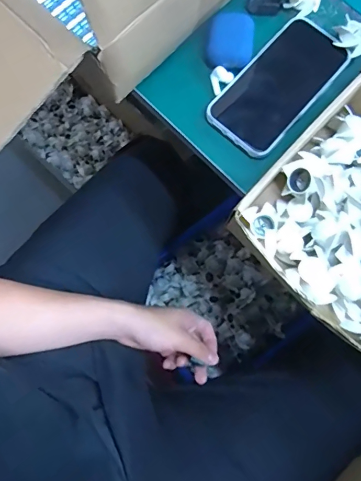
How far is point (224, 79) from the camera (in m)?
0.448
